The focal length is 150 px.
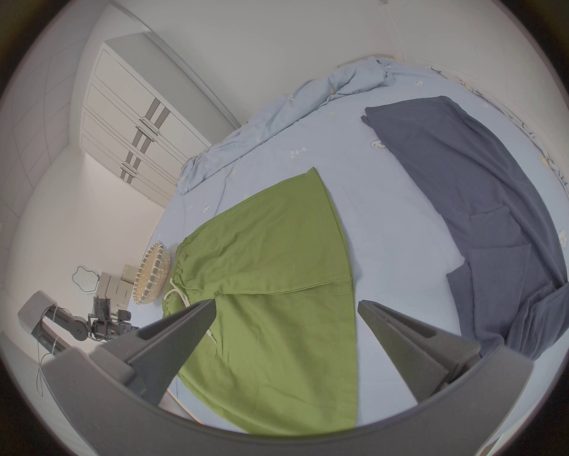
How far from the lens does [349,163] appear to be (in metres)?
0.297

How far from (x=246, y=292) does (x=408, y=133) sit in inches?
17.55

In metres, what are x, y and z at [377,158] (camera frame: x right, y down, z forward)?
(0.188, -0.140, 0.264)

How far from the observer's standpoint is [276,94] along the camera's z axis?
46.61 inches

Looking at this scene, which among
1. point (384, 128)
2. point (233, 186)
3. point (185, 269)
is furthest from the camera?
point (233, 186)

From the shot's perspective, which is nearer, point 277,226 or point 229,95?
point 277,226

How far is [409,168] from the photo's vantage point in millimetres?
213

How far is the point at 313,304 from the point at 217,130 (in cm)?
161.6

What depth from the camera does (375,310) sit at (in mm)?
73

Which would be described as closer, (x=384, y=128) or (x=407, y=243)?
(x=407, y=243)

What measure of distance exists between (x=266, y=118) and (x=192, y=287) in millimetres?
718

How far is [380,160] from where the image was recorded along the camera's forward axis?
0.259m

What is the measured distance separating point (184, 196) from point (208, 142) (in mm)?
587

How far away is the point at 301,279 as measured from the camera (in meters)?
0.208

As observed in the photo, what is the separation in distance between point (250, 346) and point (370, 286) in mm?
204

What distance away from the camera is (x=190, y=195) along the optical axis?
812mm

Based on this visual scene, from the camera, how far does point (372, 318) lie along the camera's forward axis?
2.89 inches

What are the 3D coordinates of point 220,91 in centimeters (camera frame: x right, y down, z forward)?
(-63.7, -135.3, 114.8)

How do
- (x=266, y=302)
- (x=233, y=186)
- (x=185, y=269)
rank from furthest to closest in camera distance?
(x=233, y=186) > (x=185, y=269) > (x=266, y=302)

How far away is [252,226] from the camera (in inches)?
13.41

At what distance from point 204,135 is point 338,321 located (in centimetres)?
149.5

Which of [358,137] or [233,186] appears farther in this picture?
[233,186]

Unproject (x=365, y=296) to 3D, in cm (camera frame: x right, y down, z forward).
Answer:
(10.4, 8.6, 17.3)
